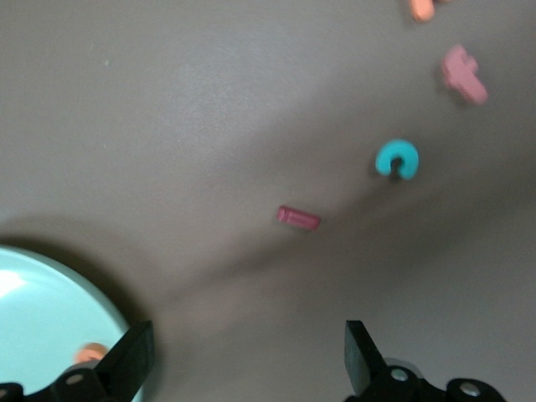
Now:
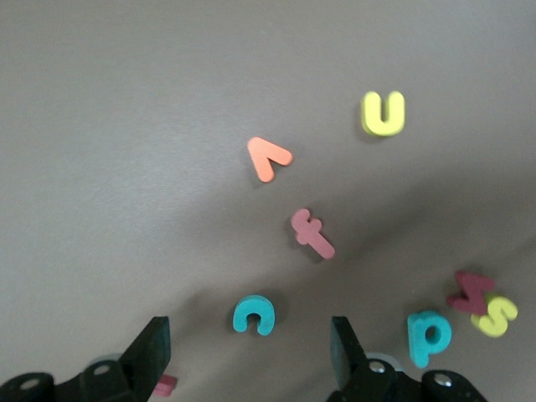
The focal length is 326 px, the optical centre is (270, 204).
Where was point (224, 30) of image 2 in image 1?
out of view
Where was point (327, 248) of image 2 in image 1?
[480, 91]
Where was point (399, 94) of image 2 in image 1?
out of view
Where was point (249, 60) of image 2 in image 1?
out of view
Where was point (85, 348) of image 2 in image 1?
[240, 189]
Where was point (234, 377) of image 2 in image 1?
[371, 219]
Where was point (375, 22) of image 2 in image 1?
out of view
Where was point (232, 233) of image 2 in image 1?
[381, 78]
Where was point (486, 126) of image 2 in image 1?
out of view
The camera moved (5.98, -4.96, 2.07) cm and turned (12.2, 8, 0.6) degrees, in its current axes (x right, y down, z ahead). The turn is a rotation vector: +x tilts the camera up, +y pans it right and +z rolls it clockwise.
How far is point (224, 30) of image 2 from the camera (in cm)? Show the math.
In image 1: out of view, so can't triangulate
Depth by eye ≈ 18.4 cm
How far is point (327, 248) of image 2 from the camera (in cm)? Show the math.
In image 1: (480, 91)
Lens distortion: small
With the camera's turn undone = (480, 91) rotated by (-12.2, -8, -0.6) degrees = (412, 168)
Parallax in x = 412 − 327 = 85 px
Pixels from centre = 412 − 270 = 142 px
Depth = (focal length × move right − pixels from centre × move ahead) / parallax = (326 × 5.98 − 142 × 2.07) / 85 = (1949.48 − 293.94) / 85 = 1655.54 / 85 = 19.5 cm
